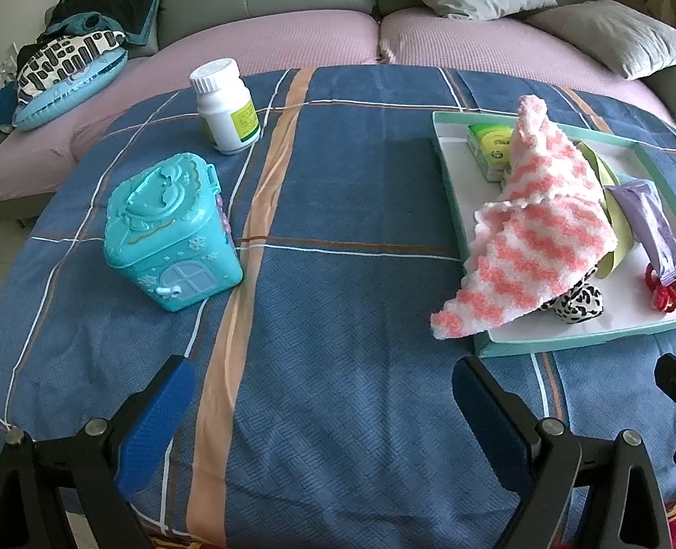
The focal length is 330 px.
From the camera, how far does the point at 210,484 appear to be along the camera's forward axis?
151mm

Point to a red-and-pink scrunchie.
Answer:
[663, 290]

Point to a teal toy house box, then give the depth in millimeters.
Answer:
[169, 232], 164 millimeters

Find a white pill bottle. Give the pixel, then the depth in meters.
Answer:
(228,107), 0.281 meters

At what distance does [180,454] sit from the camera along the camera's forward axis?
16.2 cm

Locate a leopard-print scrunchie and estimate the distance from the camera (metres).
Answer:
[579, 303], 0.166 metres

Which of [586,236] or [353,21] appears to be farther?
[353,21]

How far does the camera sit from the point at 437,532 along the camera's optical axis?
128mm

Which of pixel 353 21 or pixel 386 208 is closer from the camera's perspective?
pixel 386 208

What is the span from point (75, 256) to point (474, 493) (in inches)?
15.66

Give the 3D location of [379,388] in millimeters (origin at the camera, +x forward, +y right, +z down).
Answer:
(180, 25, 66)

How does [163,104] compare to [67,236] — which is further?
[163,104]

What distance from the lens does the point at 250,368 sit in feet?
0.631

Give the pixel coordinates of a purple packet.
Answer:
[651,227]

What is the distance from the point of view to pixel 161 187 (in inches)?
6.99

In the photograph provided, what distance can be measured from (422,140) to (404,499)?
30.4 centimetres

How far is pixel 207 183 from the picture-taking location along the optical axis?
0.183m

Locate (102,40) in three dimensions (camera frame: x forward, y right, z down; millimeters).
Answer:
(601, -712, -721)

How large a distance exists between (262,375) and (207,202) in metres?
0.108

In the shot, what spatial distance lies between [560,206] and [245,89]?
0.304 m

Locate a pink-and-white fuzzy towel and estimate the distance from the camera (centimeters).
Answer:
(541, 227), 16.0 centimeters

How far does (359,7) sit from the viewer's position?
0.747m

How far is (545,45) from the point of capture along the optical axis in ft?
1.551
